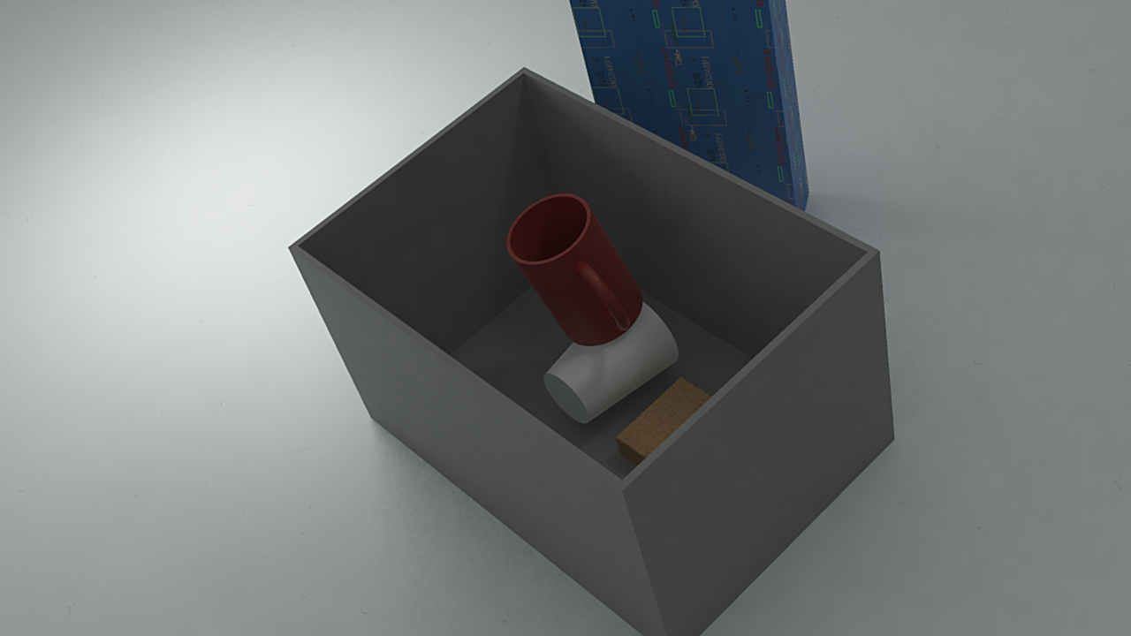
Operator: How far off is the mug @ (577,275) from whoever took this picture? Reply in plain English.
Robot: The distance from the camera to the mug @ (577,275) is 119cm.
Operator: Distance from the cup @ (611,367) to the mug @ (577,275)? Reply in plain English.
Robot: The distance of the mug @ (577,275) from the cup @ (611,367) is about 10cm.
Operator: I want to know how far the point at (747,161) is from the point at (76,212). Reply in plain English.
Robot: The point at (747,161) and the point at (76,212) sit about 76cm from each other.
